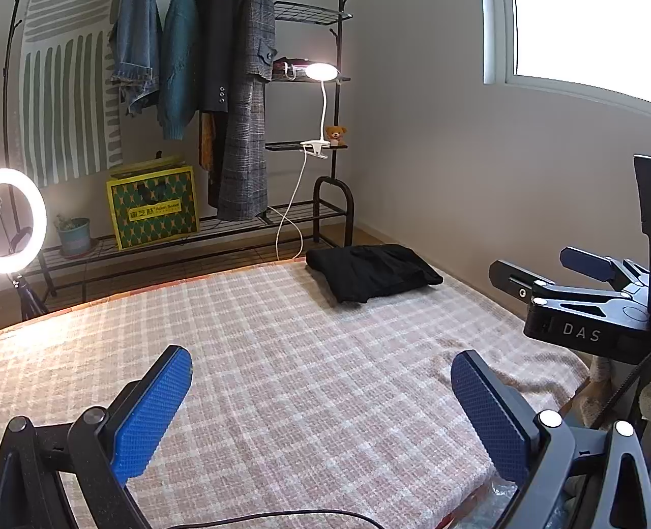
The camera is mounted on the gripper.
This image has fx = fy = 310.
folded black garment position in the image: column 372, row 273
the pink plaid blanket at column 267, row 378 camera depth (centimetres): 44.5
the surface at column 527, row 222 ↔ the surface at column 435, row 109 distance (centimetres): 70.6
